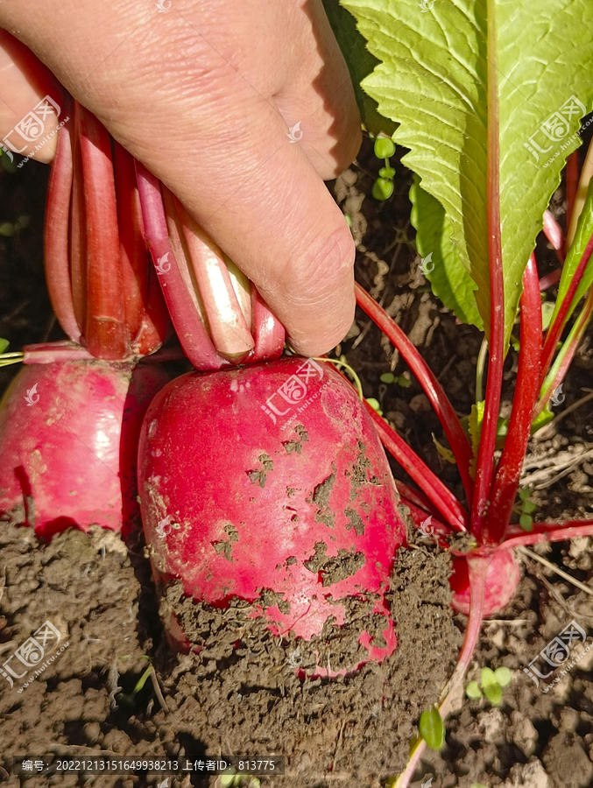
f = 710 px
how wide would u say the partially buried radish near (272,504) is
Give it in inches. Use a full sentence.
Edge to edge, the partially buried radish near (272,504) spans 2.2 in.
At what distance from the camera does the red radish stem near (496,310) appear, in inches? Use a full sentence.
The red radish stem near (496,310) is at a depth of 5.8 in.
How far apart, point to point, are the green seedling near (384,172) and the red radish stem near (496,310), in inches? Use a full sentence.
The distance from the green seedling near (384,172) to the red radish stem near (496,310) is 2.4 in.
